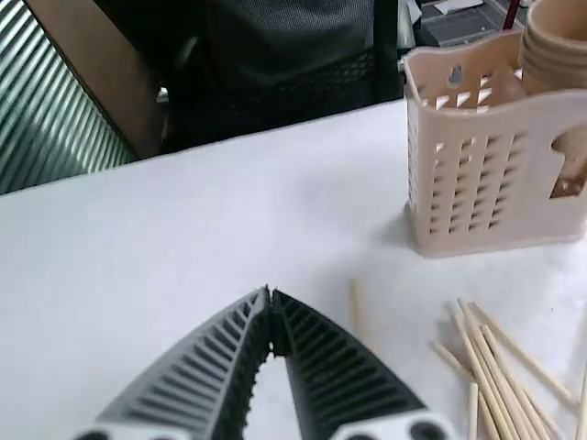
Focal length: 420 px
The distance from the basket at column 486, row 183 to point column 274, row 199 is 0.201 meters.
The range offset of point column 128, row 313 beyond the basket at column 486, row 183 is 0.086 meters.
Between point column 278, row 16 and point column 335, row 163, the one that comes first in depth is point column 335, row 163.
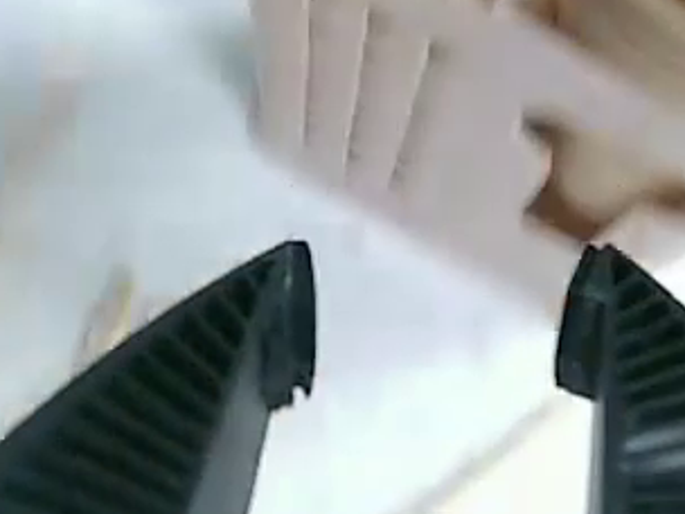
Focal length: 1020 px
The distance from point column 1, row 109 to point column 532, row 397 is 0.214 meters.
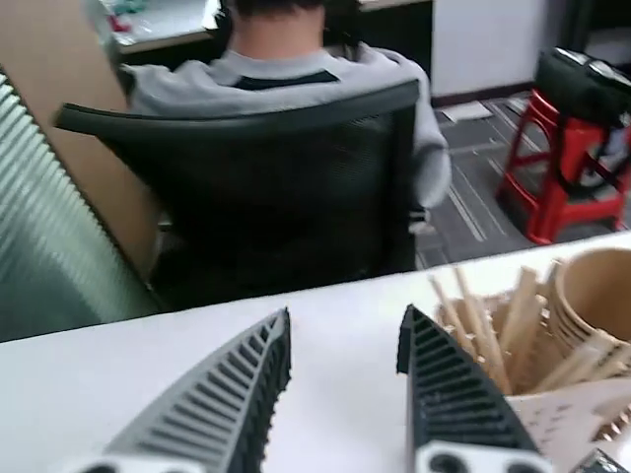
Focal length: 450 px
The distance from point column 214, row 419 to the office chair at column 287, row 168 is 0.526 meters.
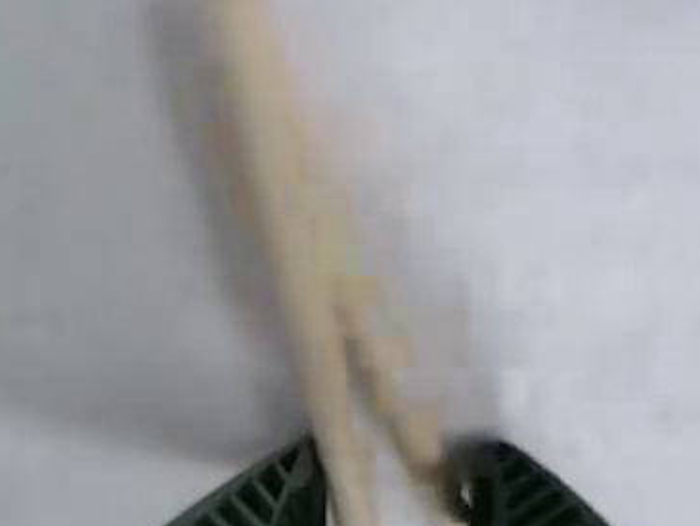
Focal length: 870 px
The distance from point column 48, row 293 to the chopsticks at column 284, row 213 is 0.038 meters.
